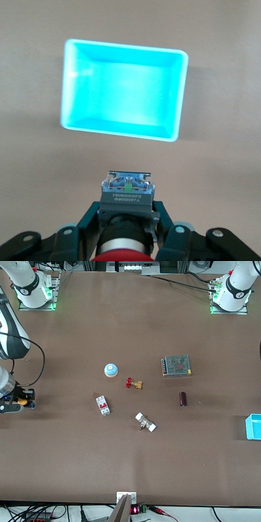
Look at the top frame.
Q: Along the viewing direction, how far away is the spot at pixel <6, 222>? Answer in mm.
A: 373 mm
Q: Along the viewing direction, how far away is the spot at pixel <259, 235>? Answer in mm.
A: 330 mm
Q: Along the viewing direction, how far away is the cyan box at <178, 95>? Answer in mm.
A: 256 mm
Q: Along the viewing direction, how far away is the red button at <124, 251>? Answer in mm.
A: 100 mm
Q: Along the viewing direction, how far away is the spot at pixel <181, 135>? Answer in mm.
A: 324 mm
